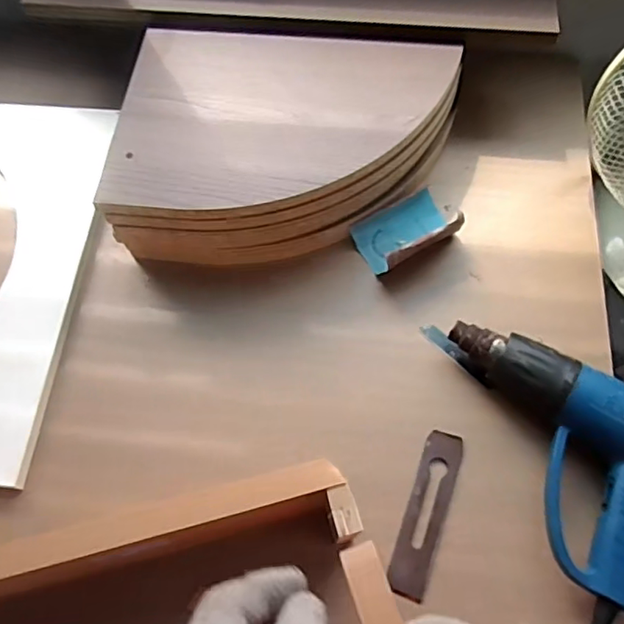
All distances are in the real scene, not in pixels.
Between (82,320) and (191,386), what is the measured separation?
146 millimetres

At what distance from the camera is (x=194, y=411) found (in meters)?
0.61

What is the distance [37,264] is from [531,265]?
0.57 m

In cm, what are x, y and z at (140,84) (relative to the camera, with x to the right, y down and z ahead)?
(-19.4, -25.7, 64.7)

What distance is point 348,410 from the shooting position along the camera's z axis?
1.978 feet

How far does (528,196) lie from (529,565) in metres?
0.42

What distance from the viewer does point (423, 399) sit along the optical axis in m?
0.60

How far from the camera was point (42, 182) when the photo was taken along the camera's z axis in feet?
2.32

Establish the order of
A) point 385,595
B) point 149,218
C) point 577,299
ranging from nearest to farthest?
1. point 385,595
2. point 149,218
3. point 577,299

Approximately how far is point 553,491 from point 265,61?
1.804ft

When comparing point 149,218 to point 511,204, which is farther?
point 511,204

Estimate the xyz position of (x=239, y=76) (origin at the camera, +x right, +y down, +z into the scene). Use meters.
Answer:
(-0.082, -0.268, 0.651)

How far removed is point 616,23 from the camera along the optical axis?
74.1 centimetres

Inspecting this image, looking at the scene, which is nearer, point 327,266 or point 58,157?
point 327,266

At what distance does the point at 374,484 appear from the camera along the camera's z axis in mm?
572

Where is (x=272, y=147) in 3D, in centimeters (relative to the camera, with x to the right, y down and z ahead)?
(-4.2, -17.5, 61.0)

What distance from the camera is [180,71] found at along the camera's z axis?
0.65 m

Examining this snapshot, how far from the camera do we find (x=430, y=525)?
55.4cm

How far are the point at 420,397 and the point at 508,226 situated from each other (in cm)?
24.7

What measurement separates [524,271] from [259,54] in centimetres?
39.9

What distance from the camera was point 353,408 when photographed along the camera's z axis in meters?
0.60

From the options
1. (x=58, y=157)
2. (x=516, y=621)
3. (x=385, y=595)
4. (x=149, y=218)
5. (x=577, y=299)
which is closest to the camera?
(x=385, y=595)
